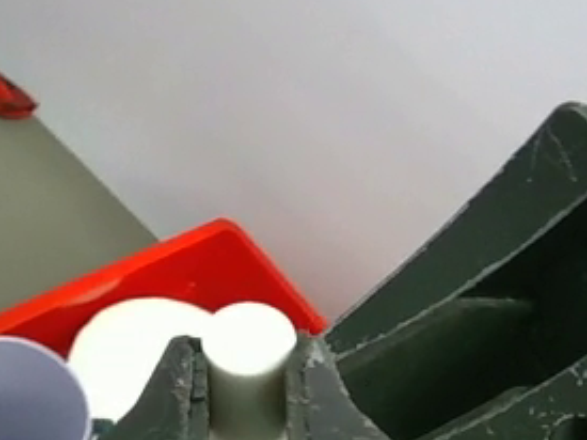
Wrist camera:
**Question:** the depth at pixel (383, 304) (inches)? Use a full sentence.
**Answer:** Seen from the camera, pixel (383, 304) lies at a depth of 7.1 inches.

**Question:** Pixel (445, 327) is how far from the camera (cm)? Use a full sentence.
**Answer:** From the lens, pixel (445, 327) is about 17.8 centimeters away.

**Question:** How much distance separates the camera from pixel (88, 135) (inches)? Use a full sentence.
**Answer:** Measured from the camera, pixel (88, 135) is 33.2 inches away.

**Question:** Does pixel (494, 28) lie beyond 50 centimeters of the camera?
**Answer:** yes

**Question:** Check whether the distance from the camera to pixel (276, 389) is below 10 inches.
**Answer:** yes

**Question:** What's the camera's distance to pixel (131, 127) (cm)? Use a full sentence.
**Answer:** The estimated depth of pixel (131, 127) from the camera is 83.5 centimeters.

